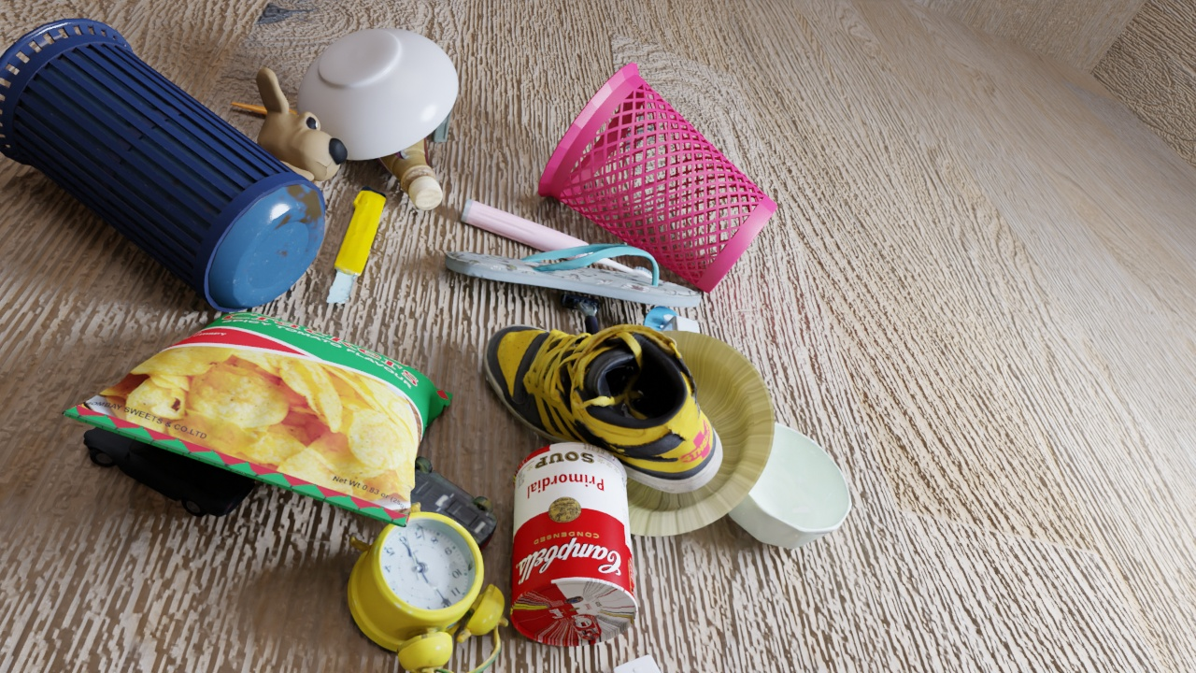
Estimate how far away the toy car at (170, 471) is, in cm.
57.9
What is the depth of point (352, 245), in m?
0.816
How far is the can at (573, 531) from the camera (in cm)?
61.7
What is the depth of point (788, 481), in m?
0.720
